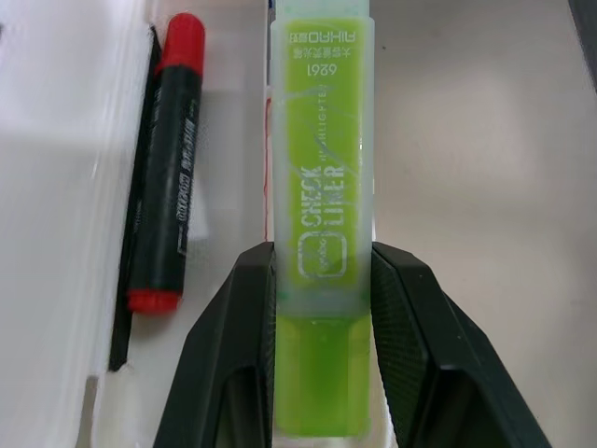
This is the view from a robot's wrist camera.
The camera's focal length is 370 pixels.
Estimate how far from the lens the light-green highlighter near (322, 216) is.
Approx. 87 millimetres.
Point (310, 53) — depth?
Approx. 85 millimetres.
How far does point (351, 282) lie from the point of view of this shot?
Approx. 89 millimetres.
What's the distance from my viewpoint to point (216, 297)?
Approx. 73 millimetres.
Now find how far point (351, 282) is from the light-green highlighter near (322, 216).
Approx. 17 millimetres.
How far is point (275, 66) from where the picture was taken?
Approx. 87 millimetres.
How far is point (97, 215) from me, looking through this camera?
Approx. 128 millimetres.
